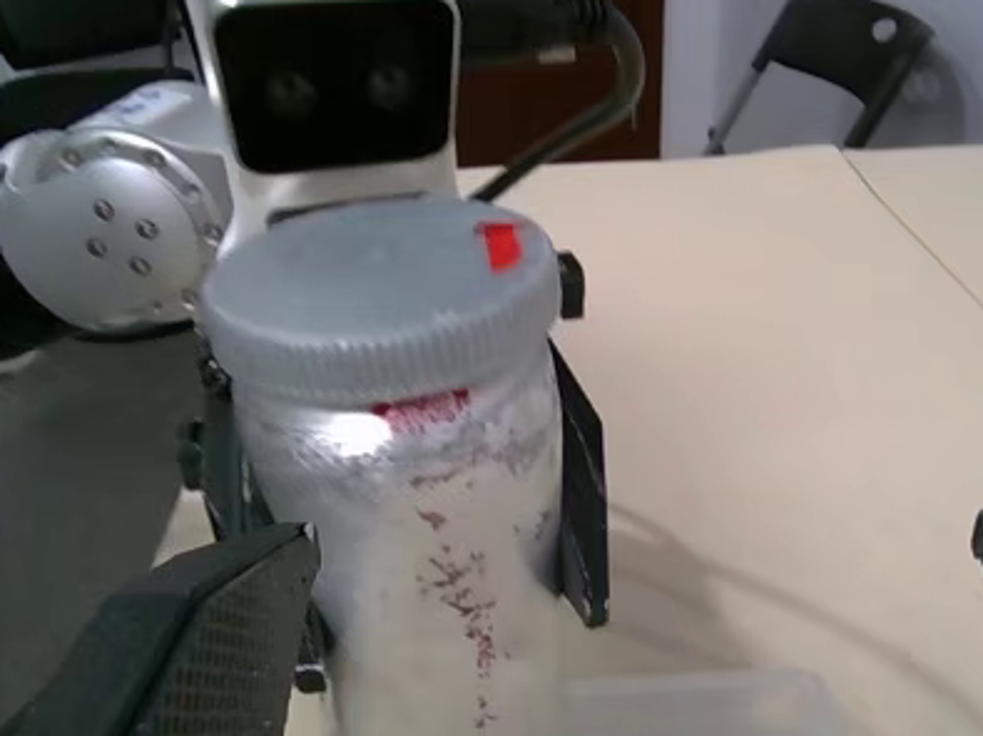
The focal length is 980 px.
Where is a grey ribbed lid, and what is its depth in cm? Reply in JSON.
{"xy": [369, 302], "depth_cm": 12.0}
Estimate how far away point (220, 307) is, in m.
0.123
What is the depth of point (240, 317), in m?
0.120
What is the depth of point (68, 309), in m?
0.265
